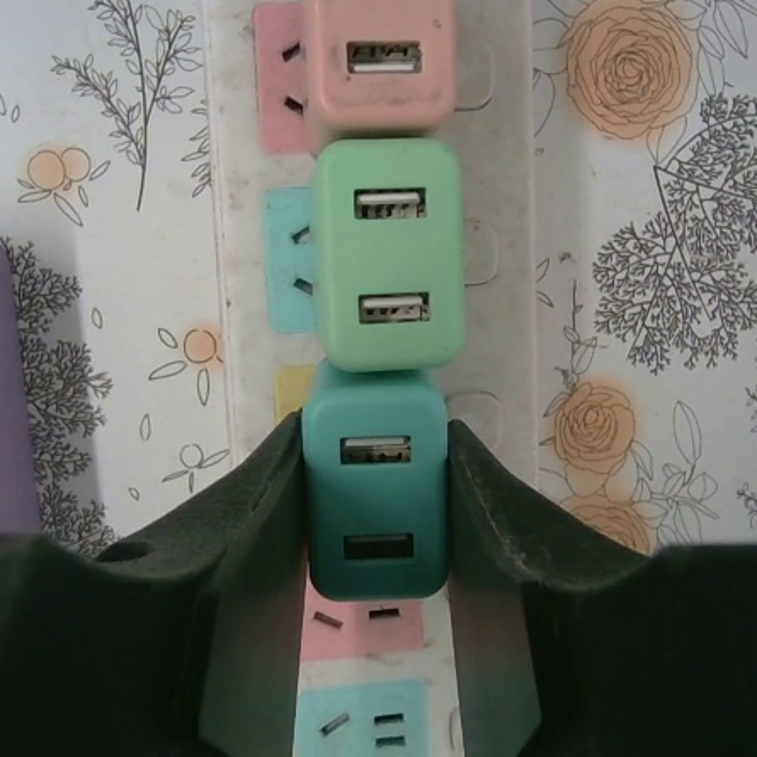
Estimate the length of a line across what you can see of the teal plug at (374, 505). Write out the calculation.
Actual size ≈ 4.0 cm
Edge pixels: (373, 374), (376, 597)
Apparent size = sqrt((376 - 373)^2 + (597 - 374)^2) = 223 px
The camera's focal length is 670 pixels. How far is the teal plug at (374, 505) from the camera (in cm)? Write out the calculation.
Depth = focal length * actual size / apparent size = 670 * 4.0 / 223 = 12.0 cm
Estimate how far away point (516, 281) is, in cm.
16.6
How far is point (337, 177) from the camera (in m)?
0.114
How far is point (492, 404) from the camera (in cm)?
16.8
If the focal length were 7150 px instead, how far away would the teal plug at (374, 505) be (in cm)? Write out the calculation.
Depth = focal length * actual size / apparent size = 7150 * 4.0 / 223 = 128.3 cm
